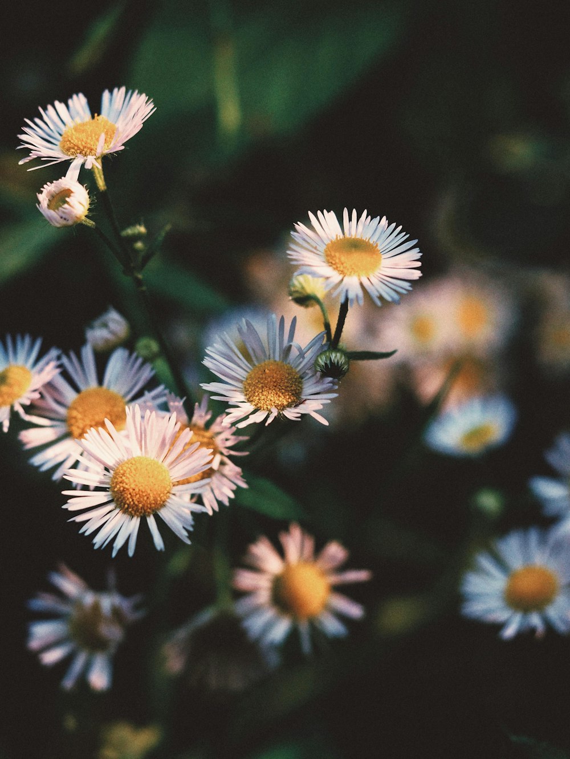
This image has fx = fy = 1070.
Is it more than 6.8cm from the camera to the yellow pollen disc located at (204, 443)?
yes

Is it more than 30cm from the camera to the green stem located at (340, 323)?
no

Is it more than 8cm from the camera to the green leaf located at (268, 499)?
yes

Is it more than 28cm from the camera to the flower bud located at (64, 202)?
no

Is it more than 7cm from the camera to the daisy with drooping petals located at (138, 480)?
yes

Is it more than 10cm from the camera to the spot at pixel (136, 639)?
yes

